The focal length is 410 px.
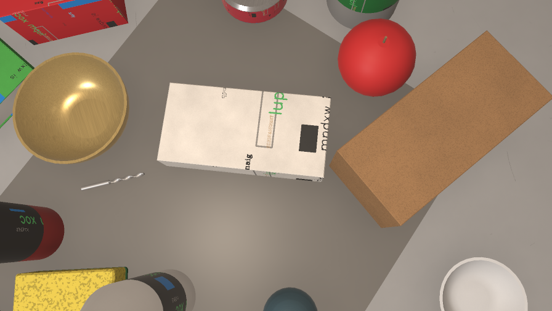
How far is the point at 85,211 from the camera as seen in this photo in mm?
474

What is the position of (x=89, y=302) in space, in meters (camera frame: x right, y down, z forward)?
(-0.135, 0.107, 0.297)

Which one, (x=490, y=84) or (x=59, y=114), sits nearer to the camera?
(x=490, y=84)

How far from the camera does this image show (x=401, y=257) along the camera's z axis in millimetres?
451

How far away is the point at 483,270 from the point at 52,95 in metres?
0.525

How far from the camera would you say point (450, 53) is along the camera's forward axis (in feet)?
1.624

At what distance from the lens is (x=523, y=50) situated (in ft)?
1.614

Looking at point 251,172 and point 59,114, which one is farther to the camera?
point 59,114

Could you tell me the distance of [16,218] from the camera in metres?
0.393

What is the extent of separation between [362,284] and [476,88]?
0.234m

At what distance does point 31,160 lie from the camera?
48.9 cm

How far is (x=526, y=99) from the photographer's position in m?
0.391

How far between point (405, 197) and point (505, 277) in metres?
0.156

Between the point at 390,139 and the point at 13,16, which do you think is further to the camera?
the point at 13,16

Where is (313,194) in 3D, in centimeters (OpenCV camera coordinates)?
(4.3, 4.4, 46.8)

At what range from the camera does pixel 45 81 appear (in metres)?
0.476

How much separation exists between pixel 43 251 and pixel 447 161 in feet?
1.402
